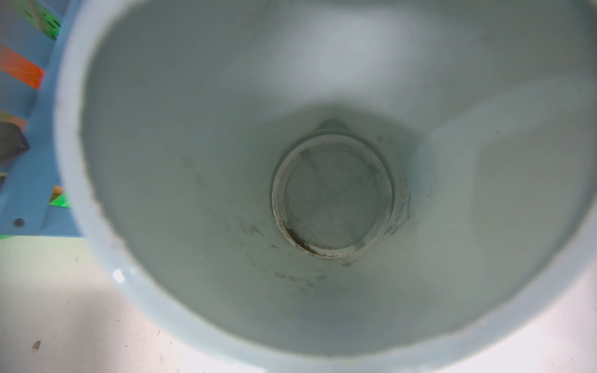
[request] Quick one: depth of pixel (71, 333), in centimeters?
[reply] 23.3
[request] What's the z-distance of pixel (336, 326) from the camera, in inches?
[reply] 2.7
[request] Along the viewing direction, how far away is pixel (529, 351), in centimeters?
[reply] 22.8
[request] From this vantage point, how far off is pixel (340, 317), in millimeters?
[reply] 74
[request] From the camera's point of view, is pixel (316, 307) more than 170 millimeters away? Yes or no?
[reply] No.
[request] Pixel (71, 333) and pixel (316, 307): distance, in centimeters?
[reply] 32.5
